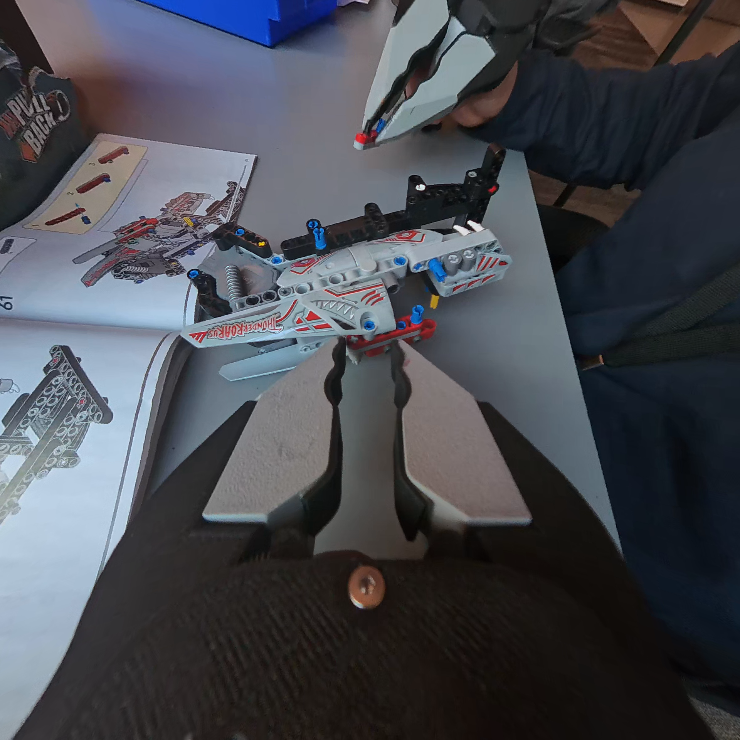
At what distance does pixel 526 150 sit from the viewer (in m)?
0.342

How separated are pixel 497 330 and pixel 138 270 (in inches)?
9.12

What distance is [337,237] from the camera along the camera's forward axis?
15.5cm

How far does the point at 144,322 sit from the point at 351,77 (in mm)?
383

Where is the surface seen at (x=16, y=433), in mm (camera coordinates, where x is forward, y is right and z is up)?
(135, -154, -28)

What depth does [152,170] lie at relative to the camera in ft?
0.802

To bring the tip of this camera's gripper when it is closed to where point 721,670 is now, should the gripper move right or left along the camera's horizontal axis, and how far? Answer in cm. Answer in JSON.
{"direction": "right", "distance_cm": 21.8}

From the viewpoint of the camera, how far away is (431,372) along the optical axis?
0.108 m

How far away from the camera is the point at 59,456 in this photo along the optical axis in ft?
0.441

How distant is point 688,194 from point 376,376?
25.4cm

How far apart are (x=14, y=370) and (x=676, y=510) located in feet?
1.159

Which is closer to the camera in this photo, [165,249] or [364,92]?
[165,249]

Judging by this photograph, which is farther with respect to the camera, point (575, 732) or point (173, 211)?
point (173, 211)

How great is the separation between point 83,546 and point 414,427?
145 millimetres

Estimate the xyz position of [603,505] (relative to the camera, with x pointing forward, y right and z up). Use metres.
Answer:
(0.170, 0.128, -0.074)

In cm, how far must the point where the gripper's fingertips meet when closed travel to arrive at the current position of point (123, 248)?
17.2

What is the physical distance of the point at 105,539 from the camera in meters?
0.127

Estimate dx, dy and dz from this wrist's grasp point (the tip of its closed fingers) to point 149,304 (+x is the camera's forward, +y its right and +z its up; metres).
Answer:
(0.024, -0.125, 0.022)

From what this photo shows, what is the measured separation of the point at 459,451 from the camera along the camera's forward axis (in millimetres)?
78

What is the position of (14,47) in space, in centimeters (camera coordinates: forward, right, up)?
(24.2, -27.7, 25.1)

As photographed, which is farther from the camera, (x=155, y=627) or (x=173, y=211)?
(x=173, y=211)

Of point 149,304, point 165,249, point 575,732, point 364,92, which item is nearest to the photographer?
point 575,732

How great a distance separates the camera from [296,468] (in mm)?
74

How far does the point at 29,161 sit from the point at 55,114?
41mm

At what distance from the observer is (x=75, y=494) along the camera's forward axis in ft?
0.430

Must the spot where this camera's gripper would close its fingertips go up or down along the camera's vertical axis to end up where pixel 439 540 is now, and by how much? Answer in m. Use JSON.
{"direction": "down", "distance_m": 0.048}

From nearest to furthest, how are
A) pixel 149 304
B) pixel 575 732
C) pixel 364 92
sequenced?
pixel 575 732 < pixel 149 304 < pixel 364 92
